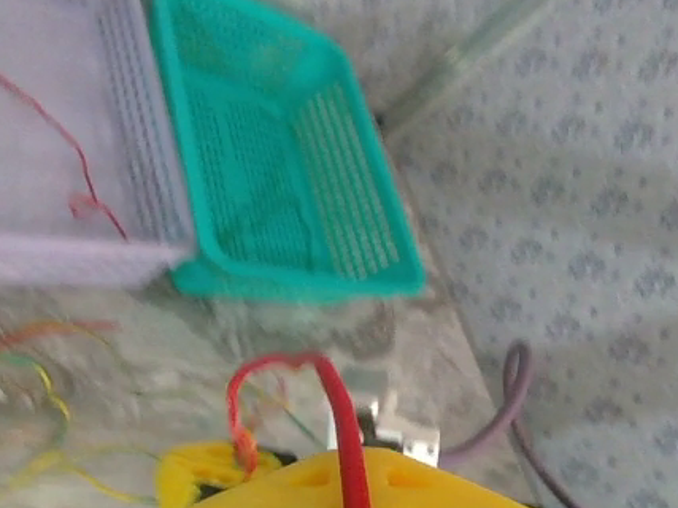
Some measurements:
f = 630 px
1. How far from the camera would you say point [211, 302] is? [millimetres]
574mm
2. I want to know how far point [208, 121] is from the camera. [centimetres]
69.0cm
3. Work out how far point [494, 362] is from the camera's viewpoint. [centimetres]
88.2cm
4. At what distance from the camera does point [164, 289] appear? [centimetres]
54.4cm
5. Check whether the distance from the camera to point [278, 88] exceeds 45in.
Nope
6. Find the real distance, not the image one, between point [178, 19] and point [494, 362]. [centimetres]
60.4cm
